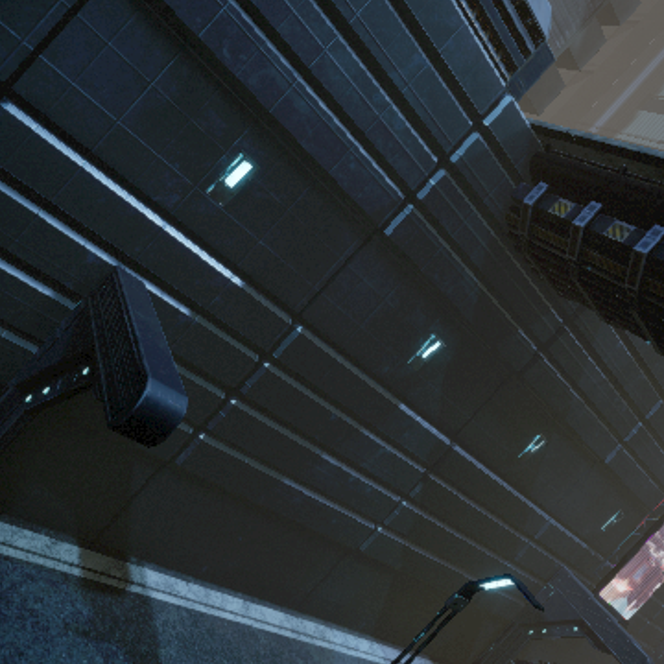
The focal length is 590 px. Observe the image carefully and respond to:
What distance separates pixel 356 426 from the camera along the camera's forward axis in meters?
13.3

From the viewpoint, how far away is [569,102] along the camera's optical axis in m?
50.2

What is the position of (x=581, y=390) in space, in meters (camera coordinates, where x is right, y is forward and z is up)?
(6.88, 16.15, -1.54)

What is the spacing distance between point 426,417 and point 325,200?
6.59 m

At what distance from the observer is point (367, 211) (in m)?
10.7

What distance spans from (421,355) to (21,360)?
7.81 m

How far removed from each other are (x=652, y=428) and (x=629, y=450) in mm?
989

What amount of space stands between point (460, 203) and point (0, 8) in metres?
8.11

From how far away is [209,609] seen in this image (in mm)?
13171

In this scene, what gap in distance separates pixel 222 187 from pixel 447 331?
6.20m

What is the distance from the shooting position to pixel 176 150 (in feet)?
29.8

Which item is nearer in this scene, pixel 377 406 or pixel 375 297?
pixel 375 297

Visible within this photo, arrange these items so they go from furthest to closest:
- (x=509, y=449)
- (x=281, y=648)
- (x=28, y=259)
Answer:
(x=509, y=449) → (x=281, y=648) → (x=28, y=259)

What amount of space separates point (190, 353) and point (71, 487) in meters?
3.41

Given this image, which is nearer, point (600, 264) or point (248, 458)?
point (600, 264)

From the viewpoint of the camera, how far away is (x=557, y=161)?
437 inches

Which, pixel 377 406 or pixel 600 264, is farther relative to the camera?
pixel 377 406

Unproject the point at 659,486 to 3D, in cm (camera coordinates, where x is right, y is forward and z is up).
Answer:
(1165, 2108, -538)

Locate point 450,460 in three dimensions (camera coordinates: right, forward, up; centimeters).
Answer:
(304, 1515, -318)

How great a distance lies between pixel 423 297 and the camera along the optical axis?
12546 millimetres

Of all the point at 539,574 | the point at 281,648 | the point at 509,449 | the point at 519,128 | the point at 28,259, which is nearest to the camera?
the point at 28,259

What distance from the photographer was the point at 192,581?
13.5 m

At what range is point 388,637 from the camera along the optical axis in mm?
18122
